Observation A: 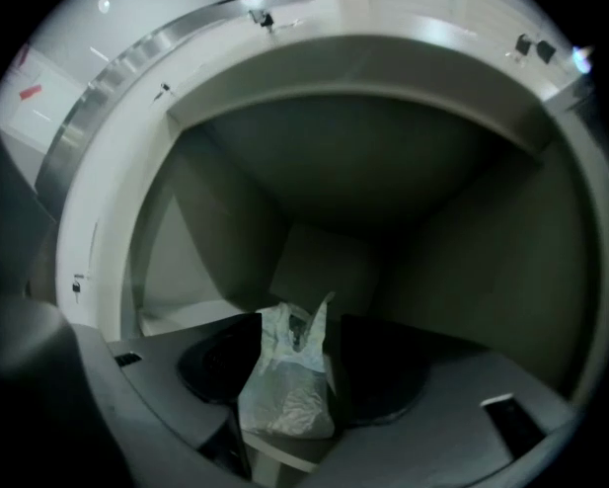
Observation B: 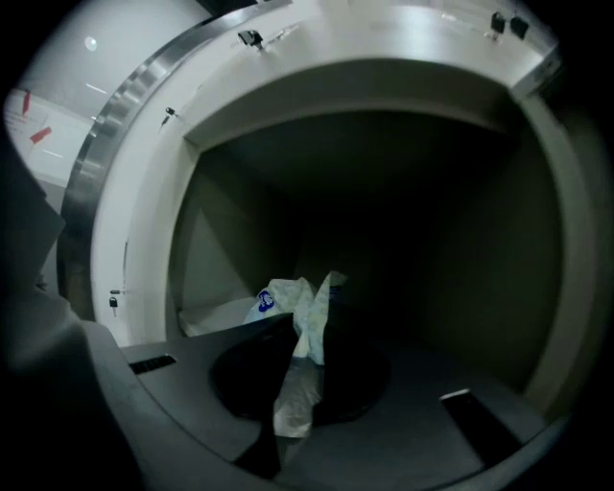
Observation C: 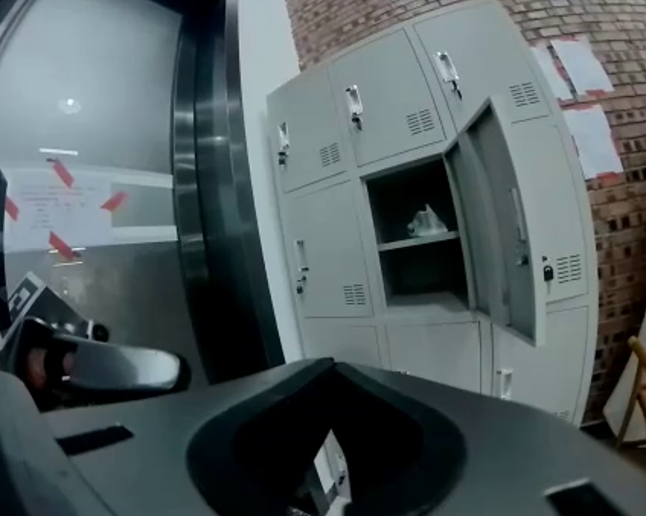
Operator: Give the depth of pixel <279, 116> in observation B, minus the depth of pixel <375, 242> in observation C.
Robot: -57 cm
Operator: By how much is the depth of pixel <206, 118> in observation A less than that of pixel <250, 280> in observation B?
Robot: 21 cm
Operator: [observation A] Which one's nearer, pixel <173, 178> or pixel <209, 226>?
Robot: Pixel <173, 178>
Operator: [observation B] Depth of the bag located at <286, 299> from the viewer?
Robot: 13 cm
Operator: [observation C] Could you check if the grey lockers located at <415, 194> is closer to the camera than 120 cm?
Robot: Yes
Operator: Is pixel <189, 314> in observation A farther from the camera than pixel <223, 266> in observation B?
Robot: No
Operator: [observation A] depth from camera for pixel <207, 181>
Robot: 17 cm
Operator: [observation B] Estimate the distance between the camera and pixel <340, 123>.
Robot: 7 cm
